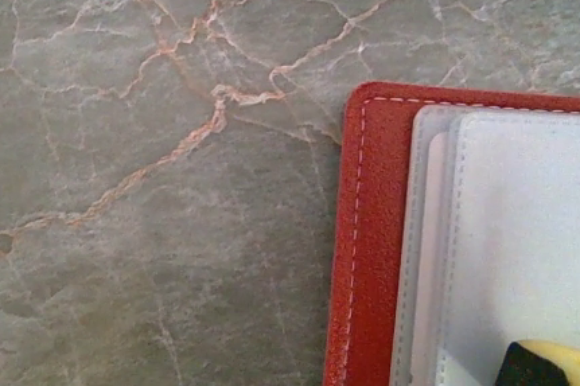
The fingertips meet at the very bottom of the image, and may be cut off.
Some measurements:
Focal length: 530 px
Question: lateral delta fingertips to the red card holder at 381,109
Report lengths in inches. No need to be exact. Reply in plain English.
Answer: 1 in right, approximately.

